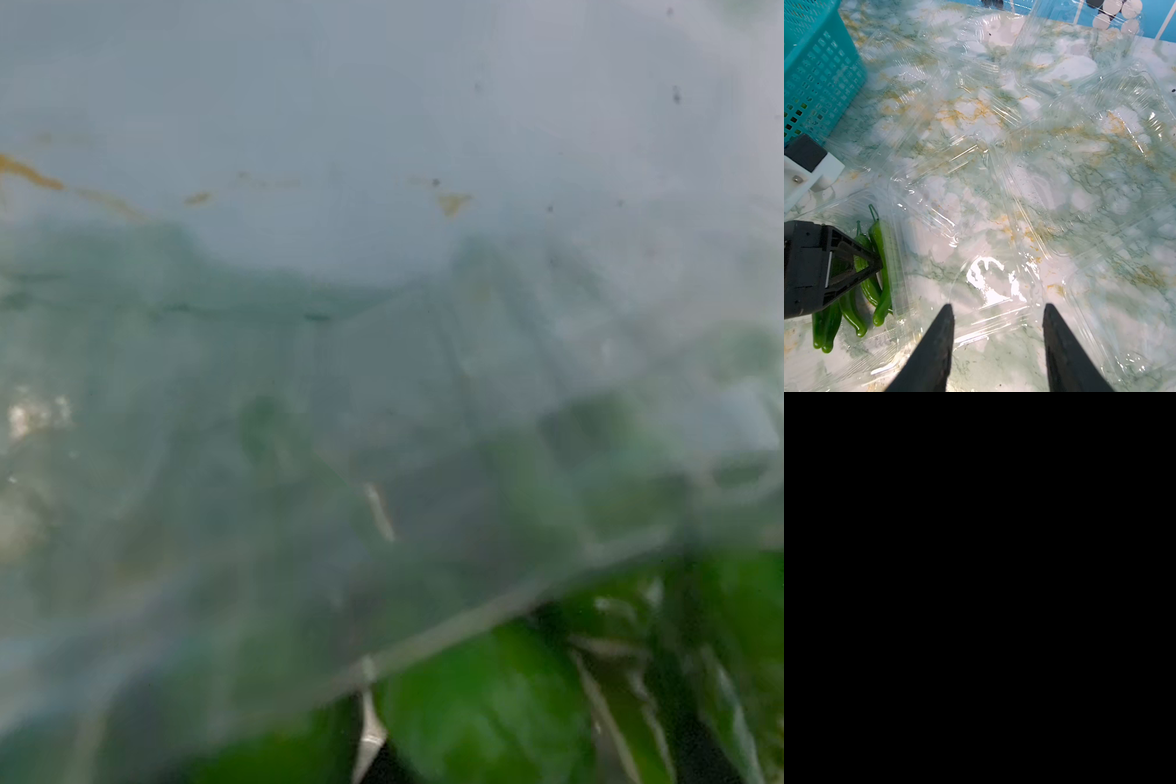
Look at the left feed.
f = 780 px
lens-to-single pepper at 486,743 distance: 8.3 cm
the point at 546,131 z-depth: 7.9 cm
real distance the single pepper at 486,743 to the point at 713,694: 2.8 cm
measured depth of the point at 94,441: 8.9 cm
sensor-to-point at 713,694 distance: 8.9 cm
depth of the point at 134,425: 8.9 cm
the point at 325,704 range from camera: 8.8 cm
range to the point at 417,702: 8.4 cm
